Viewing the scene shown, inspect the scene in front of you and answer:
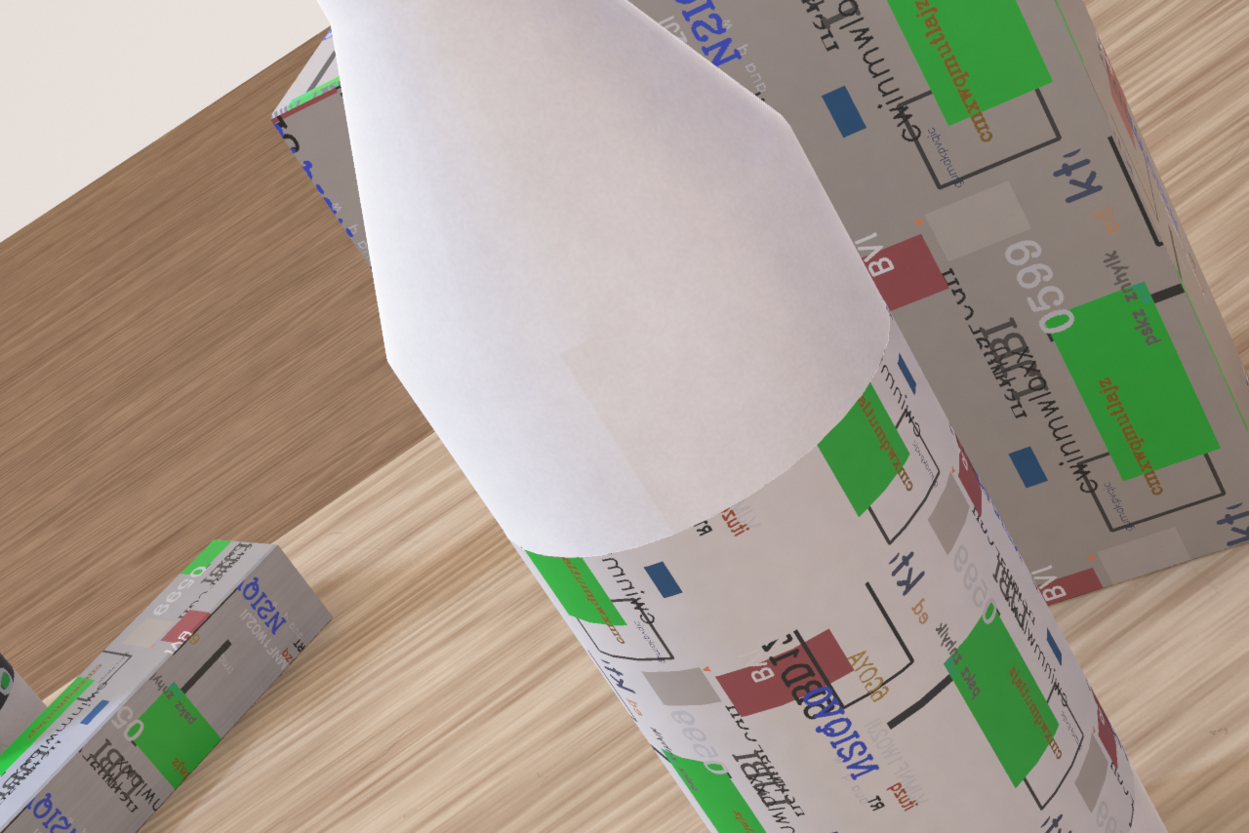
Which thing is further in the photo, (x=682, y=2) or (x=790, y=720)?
(x=682, y=2)

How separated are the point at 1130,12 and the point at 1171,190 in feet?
0.508

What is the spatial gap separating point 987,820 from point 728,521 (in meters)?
0.078

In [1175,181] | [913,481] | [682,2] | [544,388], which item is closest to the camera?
[544,388]

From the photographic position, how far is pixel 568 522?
0.299 meters

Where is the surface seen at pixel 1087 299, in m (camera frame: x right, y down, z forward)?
(0.105, -0.026, 0.430)

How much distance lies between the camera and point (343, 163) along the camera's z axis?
436mm

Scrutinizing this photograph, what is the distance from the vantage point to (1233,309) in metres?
0.544

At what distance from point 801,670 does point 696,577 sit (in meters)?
0.025

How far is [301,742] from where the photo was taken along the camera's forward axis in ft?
2.015

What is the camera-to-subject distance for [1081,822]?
1.114 feet

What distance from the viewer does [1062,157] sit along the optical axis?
1.351 feet

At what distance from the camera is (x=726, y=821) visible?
0.338m

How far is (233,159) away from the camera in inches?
158.74

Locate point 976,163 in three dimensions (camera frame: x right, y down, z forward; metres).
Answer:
(0.077, -0.055, 0.415)

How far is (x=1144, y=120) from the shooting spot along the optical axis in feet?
2.182

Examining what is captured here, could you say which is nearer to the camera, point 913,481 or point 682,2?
point 913,481

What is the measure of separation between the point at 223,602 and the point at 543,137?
0.400 meters

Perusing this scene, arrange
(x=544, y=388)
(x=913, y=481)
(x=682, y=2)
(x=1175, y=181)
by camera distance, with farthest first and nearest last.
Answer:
(x=1175, y=181), (x=682, y=2), (x=913, y=481), (x=544, y=388)

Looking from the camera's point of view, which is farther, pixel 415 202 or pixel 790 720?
pixel 790 720

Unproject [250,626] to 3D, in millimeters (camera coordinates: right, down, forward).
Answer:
(-128, 72, 649)

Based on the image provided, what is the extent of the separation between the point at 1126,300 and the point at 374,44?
21.4cm

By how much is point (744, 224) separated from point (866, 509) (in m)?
0.052
